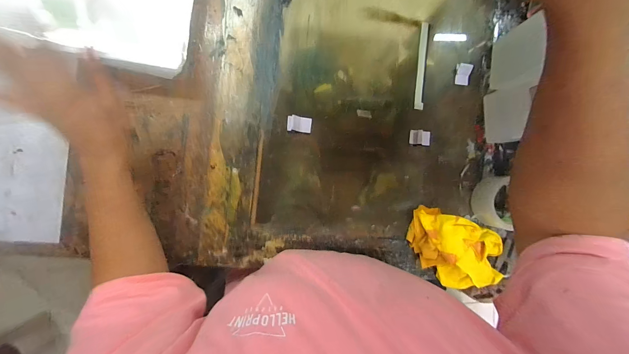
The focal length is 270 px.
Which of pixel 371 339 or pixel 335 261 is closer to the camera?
pixel 371 339

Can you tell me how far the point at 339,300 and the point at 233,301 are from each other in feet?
0.410

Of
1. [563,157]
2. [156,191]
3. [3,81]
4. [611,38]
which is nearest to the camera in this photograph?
[611,38]

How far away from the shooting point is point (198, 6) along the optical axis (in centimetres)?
46.6

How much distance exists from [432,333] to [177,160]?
0.447 metres

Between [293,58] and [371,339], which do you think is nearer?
[371,339]

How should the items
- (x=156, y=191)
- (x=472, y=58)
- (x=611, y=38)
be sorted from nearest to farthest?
(x=611, y=38), (x=156, y=191), (x=472, y=58)

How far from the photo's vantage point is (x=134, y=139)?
45.4cm

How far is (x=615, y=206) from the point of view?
239 mm

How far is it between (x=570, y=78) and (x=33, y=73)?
52.1 centimetres

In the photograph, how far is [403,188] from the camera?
20.22 inches

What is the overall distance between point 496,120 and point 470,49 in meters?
0.148

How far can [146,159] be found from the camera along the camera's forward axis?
45.6 cm

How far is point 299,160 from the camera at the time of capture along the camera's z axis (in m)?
0.614

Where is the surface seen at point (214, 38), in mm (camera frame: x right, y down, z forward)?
(-176, -244, 468)

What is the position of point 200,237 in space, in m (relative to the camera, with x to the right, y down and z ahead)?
(-0.200, 0.106, 0.466)

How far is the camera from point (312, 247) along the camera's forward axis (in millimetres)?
486

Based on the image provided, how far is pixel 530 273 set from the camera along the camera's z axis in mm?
262

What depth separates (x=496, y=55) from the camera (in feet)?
1.672

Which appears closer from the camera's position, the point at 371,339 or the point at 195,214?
the point at 371,339

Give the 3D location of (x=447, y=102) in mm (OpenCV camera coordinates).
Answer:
(260, -145, 520)

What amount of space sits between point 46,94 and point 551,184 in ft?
1.802

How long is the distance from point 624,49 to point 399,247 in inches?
15.60
